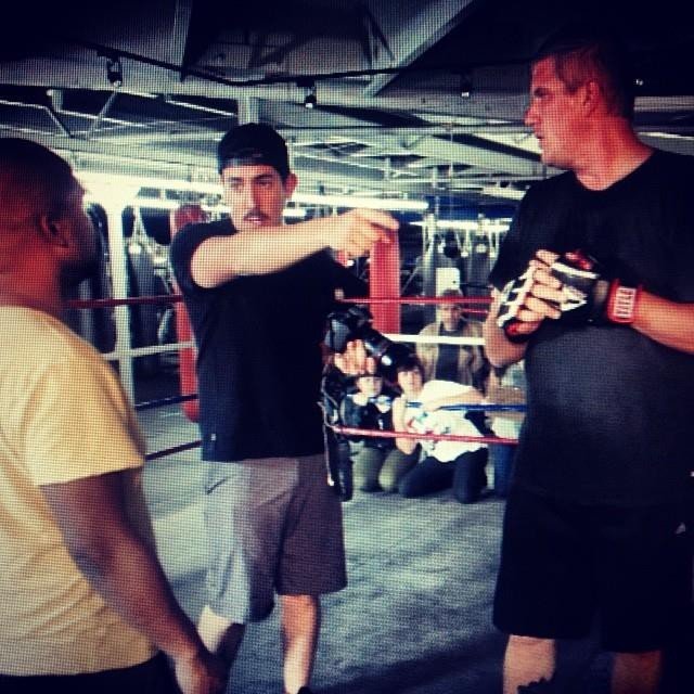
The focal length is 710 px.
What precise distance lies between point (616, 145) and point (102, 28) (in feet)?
8.51

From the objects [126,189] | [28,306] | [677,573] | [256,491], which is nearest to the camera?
[28,306]

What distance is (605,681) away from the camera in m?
2.06

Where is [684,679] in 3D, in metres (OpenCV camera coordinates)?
(0.94, 0.92, 1.96)

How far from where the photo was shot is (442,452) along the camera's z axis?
395 centimetres

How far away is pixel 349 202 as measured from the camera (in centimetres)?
845

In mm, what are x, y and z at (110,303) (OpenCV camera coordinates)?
(-850, -158, 2535)

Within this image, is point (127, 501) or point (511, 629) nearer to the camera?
point (127, 501)

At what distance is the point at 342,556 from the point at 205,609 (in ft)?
1.25

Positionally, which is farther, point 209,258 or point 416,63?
point 416,63

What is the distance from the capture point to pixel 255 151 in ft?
5.52

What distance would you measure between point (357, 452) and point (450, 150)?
2998 millimetres

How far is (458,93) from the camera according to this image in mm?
3885

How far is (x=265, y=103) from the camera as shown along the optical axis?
4711mm

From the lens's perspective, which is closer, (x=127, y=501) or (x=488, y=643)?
(x=127, y=501)

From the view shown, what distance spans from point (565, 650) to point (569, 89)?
5.71 ft

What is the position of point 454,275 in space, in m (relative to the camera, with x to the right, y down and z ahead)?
(1.16, -0.76, 7.56)

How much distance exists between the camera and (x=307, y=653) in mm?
1830

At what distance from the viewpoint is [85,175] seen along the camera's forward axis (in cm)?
572

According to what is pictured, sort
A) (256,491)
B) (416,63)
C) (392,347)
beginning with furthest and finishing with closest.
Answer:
(416,63) > (392,347) > (256,491)

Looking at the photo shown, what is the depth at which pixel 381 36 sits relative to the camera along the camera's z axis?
3.28 metres

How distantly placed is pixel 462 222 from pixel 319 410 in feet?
35.9

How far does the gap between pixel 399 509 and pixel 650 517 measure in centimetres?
244
